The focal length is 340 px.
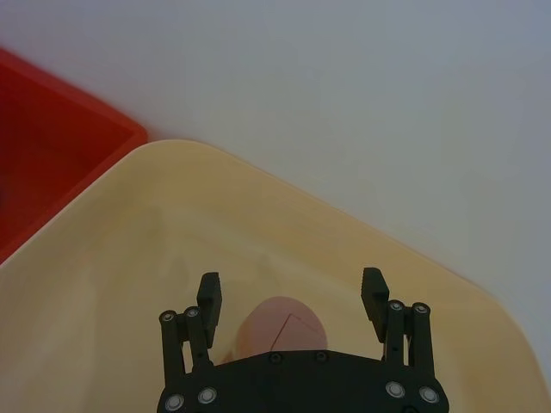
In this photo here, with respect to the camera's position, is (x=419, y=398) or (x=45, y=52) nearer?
(x=419, y=398)

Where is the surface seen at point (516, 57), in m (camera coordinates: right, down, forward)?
(0.123, -0.077, 0.172)

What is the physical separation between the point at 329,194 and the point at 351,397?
0.185 metres

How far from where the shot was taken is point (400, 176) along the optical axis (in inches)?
9.47

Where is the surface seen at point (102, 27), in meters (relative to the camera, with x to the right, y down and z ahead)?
(-0.125, -0.128, 0.239)

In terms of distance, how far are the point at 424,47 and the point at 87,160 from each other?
10.49 inches

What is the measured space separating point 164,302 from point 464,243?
22.9 centimetres

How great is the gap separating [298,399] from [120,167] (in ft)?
0.602

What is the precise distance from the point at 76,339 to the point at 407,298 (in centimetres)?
25.9

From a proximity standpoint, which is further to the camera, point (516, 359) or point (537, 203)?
point (516, 359)

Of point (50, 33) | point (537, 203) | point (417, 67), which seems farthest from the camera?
point (50, 33)

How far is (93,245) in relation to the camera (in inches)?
8.98

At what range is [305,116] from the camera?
23.4cm

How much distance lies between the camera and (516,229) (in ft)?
0.776

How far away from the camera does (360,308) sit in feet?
0.973

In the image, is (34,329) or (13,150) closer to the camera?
(34,329)

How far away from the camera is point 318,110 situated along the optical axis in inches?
8.99

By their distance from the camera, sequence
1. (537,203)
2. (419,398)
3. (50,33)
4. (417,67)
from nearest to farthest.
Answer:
1. (419,398)
2. (417,67)
3. (537,203)
4. (50,33)

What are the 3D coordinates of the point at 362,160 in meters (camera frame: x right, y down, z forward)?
(0.061, -0.033, 0.242)

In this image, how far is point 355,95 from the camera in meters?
0.213

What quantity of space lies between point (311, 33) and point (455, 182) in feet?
0.447

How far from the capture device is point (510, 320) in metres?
0.285

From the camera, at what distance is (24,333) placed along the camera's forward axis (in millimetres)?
193
